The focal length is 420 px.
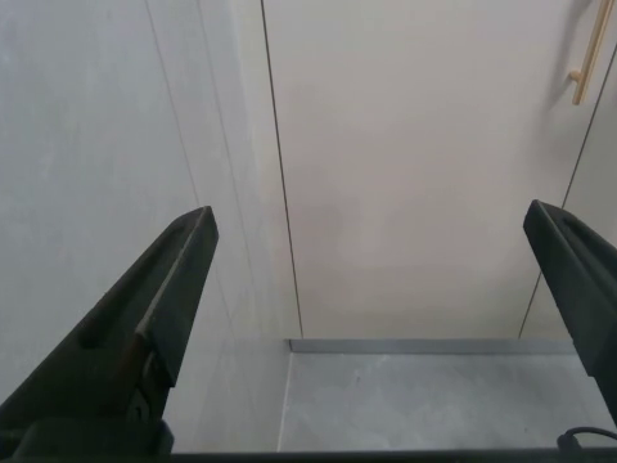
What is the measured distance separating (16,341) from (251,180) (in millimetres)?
374

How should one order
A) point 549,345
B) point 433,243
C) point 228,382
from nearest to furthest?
point 228,382
point 433,243
point 549,345

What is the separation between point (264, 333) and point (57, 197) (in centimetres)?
44.3

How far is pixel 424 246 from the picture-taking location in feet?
2.06

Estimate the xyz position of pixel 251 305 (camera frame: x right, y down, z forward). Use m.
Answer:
(-0.068, 0.090, 0.517)

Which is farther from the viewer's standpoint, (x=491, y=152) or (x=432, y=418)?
(x=432, y=418)

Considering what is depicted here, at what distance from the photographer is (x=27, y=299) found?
17.0cm

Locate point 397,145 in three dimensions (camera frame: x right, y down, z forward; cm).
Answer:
(11.7, -11.1, 53.4)

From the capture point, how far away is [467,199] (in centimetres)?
57.5

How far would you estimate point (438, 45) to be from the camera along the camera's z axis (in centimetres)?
45.5

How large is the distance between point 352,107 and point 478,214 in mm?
244

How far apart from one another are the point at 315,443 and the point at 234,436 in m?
0.33

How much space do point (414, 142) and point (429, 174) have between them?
54 millimetres

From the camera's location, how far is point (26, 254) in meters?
0.17

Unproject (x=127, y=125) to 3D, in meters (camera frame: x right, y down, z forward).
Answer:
(-0.098, -0.058, 0.236)

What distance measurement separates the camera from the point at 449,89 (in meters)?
0.49

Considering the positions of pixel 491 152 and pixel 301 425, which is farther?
pixel 301 425

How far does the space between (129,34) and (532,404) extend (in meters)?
0.84

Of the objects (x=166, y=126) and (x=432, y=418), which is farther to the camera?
(x=432, y=418)

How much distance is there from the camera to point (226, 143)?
1.375ft

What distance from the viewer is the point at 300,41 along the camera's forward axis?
46.4 cm

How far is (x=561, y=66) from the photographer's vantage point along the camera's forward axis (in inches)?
18.19

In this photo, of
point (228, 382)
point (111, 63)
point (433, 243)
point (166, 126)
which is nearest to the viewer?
point (111, 63)
